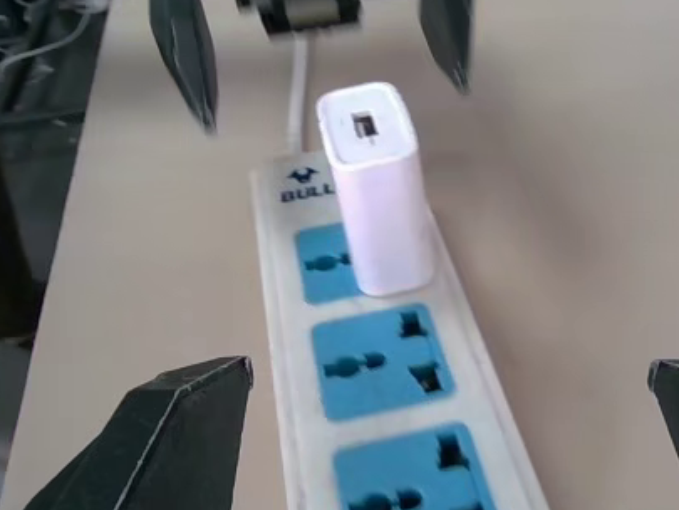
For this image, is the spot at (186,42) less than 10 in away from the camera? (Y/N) Y
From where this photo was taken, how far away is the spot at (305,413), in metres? 0.173 m
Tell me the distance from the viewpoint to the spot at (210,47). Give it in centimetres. 21.3 cm
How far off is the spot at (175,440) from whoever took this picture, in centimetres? 7.2 cm
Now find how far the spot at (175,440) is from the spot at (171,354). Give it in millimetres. 173 mm
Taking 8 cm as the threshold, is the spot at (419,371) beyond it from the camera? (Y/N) Y
